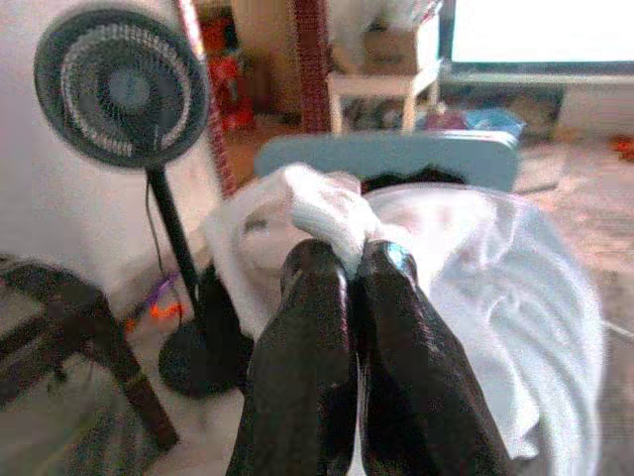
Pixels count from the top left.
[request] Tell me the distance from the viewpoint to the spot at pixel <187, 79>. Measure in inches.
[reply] 26.5 inches
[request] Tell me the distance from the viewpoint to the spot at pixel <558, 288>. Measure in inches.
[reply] 10.9 inches
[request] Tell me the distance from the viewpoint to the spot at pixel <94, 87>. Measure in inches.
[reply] 24.8 inches
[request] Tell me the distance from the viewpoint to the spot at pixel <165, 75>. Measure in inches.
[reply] 26.2 inches
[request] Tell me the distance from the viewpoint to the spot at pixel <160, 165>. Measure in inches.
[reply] 27.2 inches
